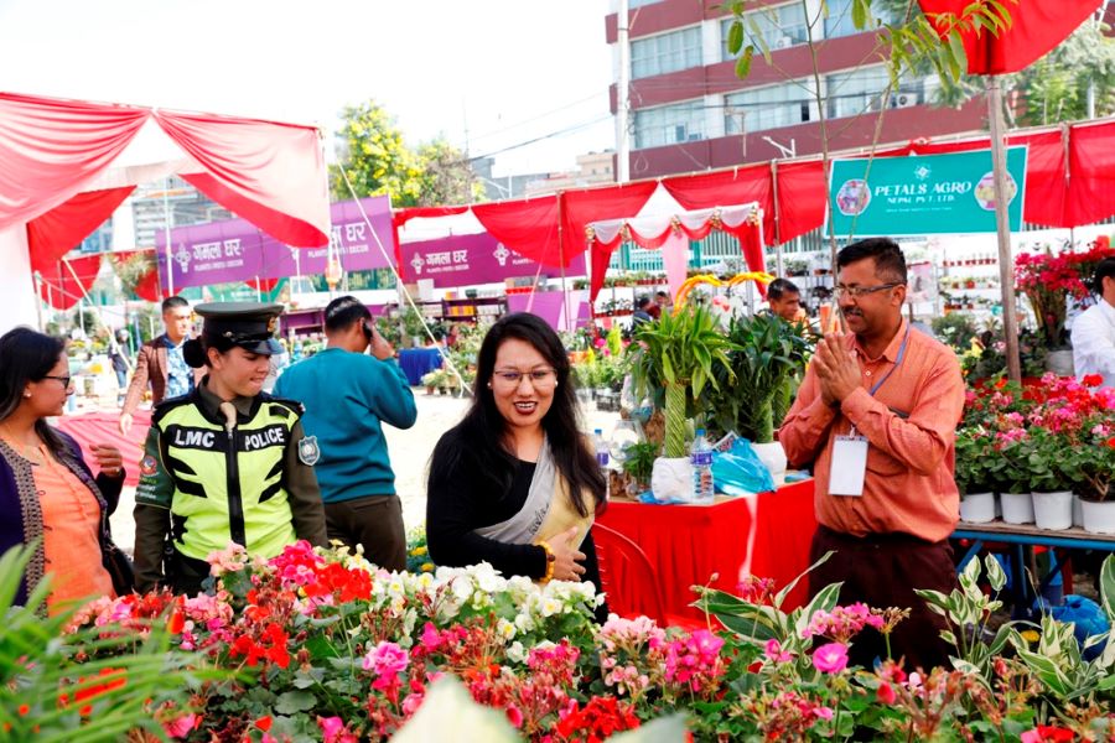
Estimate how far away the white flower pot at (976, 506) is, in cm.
392.8
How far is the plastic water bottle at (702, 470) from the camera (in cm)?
412.9
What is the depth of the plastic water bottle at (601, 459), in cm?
439.8
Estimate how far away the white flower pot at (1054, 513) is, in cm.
373.0
